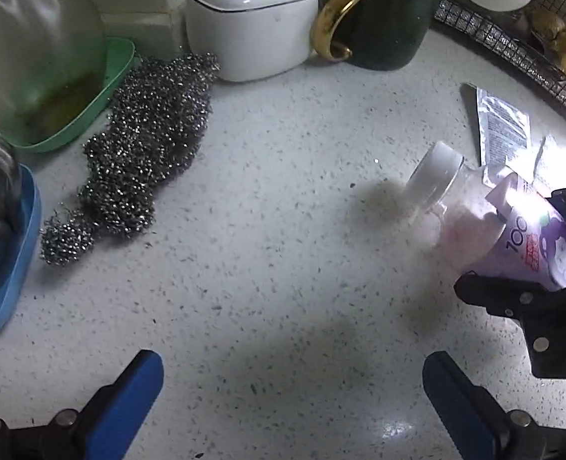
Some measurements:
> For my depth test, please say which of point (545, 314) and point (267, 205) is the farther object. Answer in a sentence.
Between point (545, 314) and point (267, 205), the more distant from the lens is point (267, 205).
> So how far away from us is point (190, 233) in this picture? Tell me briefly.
The depth of point (190, 233) is 16.1 centimeters.
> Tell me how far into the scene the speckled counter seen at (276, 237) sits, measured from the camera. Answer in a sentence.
The image puts the speckled counter seen at (276, 237) at a depth of 16.3 centimeters.
